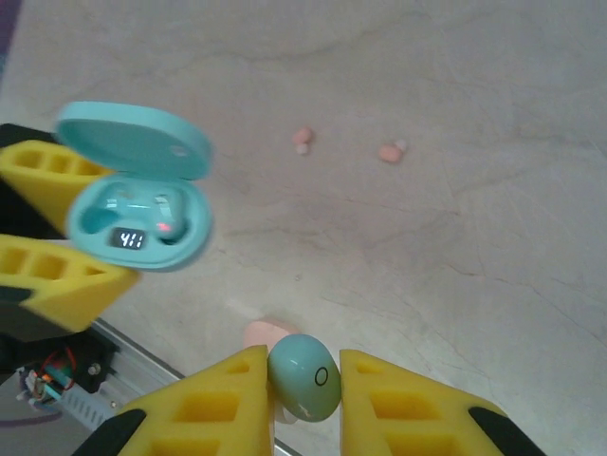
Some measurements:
<question>Tell me the distance from the viewpoint to the blue earbud seen at 305,377. Give it in centimetres. Digits only.</question>
<answer>8.0</answer>
<question>Who's farther from the camera here, the point at 525,351 or the point at 326,132?</question>
<answer>point at 326,132</answer>
<question>How far is the point at 364,38 away from the blue earbud seen at 305,377, in centimetres? Digits only.</question>
<answer>35.4</answer>
<question>distance the point at 313,131 and the point at 326,132
Give it in centimetres. Digits only.</question>
<answer>1.4</answer>
<question>Depth reading at the point at 367,298, in centimetres? Digits only.</question>
<answer>35.3</answer>
<question>The point at 313,131: more than 57 cm from the lens or not?</question>
<answer>No</answer>
<question>Depth of the point at 364,38 from the viewer, in centimetres? Digits only.</question>
<answer>35.5</answer>
<question>Less than 20 cm between the lens and the point at 231,275?</question>
<answer>No</answer>
